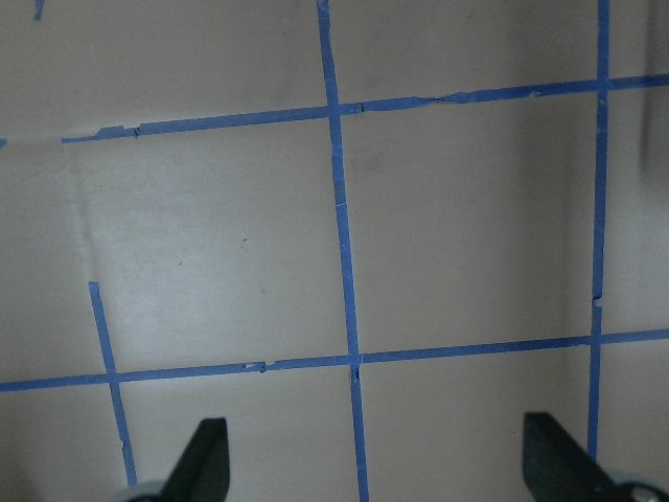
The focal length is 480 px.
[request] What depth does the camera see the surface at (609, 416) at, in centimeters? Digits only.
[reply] 49.5
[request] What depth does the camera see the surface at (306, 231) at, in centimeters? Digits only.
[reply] 45.7
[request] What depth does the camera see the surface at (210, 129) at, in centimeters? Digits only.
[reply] 43.8
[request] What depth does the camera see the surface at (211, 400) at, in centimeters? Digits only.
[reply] 49.5
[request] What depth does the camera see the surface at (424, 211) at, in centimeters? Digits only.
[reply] 45.2
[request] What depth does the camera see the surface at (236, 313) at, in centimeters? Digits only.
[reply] 47.5
